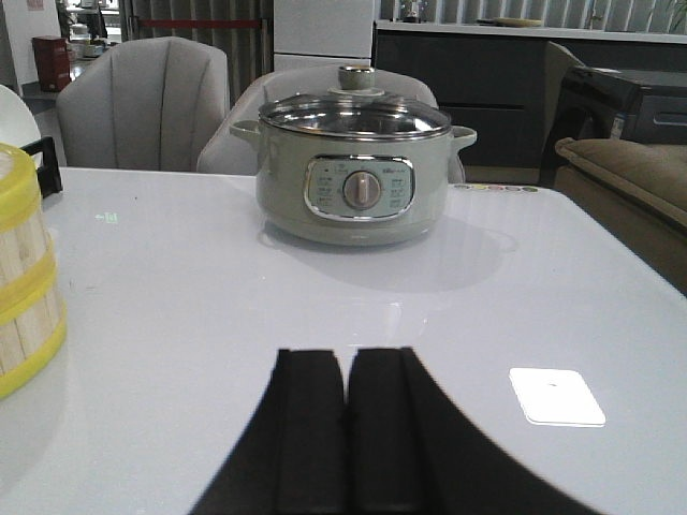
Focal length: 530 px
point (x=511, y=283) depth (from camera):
57 centimetres
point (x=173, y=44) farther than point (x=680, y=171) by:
23 centimetres
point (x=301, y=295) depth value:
53 centimetres
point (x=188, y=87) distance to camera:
145 centimetres
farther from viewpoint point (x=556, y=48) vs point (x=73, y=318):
point (x=556, y=48)
